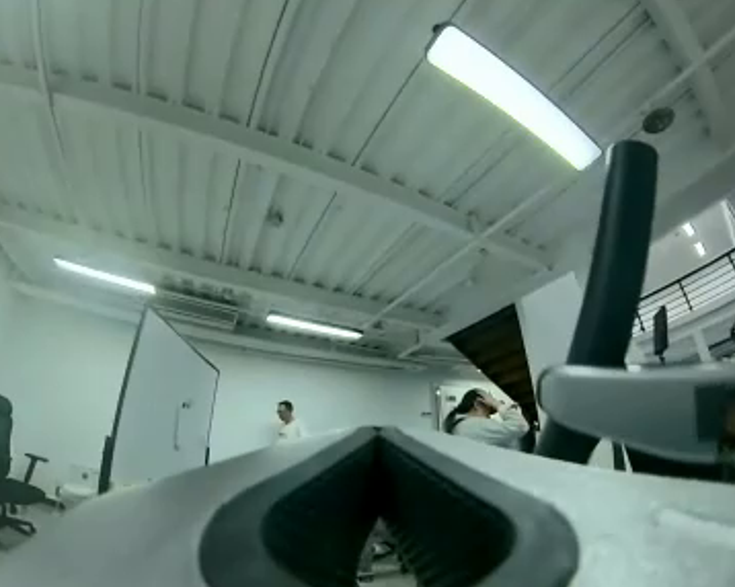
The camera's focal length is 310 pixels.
Query: what depth is the spot at pixel [479, 271] at
Answer in centimetres. Round it. Say it as you would aloud.
Result: Three hundred thirteen centimetres.
Query: If I'm looking through this camera, how far away is the spot at pixel [214, 364] in centimetres? Round it. Say it as you would aloud.
Result: Three hundred eighty-seven centimetres.
Query: need distance the spot at pixel [405, 87] to the spot at pixel [504, 362]
Answer in centimetres. Round it. Say it as you would aloud.
Result: Three hundred sixty-nine centimetres.
Query: Length of the straight line joining the spot at pixel [479, 271] and the spot at pixel [214, 454] in centimetres? Round it. Say it as you would aloud.
Result: Three hundred seventy-nine centimetres.
